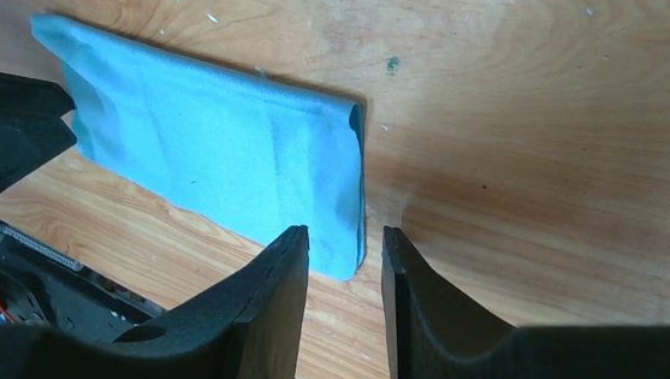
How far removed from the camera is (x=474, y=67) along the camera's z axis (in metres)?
0.112

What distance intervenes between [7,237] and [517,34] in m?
0.410

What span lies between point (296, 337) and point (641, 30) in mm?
101

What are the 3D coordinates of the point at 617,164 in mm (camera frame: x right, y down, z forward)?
(59, -5, 104)

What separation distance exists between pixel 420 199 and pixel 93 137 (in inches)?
5.89

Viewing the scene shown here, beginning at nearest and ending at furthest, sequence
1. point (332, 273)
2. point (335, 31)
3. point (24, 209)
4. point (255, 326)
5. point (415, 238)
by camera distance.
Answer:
point (255, 326), point (335, 31), point (415, 238), point (332, 273), point (24, 209)

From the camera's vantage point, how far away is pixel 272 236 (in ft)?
0.606

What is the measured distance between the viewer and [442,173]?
13.2 cm

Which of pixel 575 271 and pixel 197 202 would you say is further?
pixel 197 202

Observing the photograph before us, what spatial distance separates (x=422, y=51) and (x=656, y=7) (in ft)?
0.156

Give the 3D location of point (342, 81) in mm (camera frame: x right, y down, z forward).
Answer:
(2, -28, 135)

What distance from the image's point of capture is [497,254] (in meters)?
0.135

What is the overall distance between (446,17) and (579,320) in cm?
8.4

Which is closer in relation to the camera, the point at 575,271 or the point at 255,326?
the point at 255,326

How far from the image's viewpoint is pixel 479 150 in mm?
122

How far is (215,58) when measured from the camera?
15.8 cm

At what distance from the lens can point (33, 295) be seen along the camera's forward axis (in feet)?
1.231

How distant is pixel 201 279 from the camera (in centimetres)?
23.8

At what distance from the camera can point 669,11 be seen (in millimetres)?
86

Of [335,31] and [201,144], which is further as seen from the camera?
[201,144]

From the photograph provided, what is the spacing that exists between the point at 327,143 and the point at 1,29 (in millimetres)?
170

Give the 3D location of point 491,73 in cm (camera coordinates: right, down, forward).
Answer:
(3.4, -2.5, 11.0)

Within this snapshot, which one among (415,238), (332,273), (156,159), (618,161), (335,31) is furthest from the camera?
(156,159)
